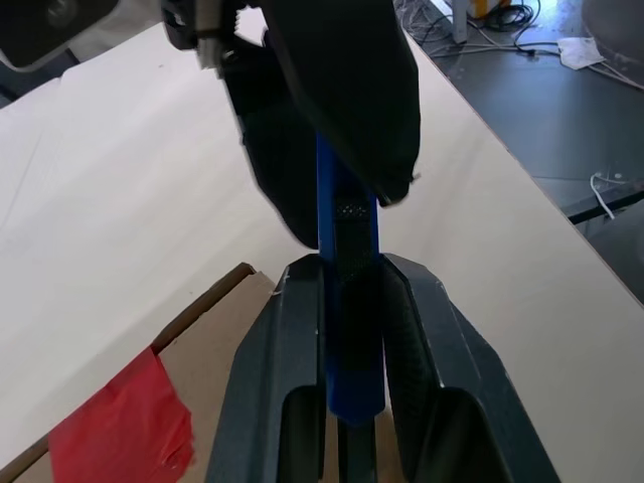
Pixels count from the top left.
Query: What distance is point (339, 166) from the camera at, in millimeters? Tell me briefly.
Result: The range from the camera to point (339, 166) is 94 mm.
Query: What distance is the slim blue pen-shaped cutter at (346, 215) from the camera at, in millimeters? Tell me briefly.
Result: The range from the camera to the slim blue pen-shaped cutter at (346, 215) is 94 mm.
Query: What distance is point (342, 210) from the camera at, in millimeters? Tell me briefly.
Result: The range from the camera to point (342, 210) is 94 mm.
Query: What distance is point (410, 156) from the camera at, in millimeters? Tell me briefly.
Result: The range from the camera to point (410, 156) is 90 mm.
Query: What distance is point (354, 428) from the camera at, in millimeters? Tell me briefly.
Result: The range from the camera to point (354, 428) is 90 mm.
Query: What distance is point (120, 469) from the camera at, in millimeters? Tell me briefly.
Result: The range from the camera to point (120, 469) is 125 mm.
